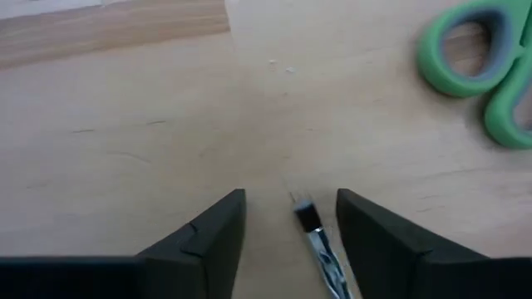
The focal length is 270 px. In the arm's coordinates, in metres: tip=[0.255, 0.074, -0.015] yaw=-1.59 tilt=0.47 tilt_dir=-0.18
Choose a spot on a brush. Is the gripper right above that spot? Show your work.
Brush: pixel (317, 241)
Spot straight below the gripper: (291, 198)
Gap right in the image ≈ 0.010 m
Gap up in the image ≈ -0.018 m
Image right, in the arm's axes = (cos(yaw), sin(yaw)) = (cos(-1.59), sin(-1.59)) = (-0.019, -1.000)
Image up, in the arm's axes = (-sin(yaw), cos(yaw)) = (1.000, -0.019)
Move = gap right · image right + gap up · image up = 0.010 · (-0.019, -1.000) + (-0.018) · (1.000, -0.019) = (-0.018, -0.010) m
Target = tip + move = (0.255, 0.074) + (-0.018, -0.010) = (0.237, 0.064) m
Length of the move = √((-0.018)² + (-0.010)²) = 0.021 m
Lined up (within 0.02 m)? 0.021 ≥ 0.02, so no
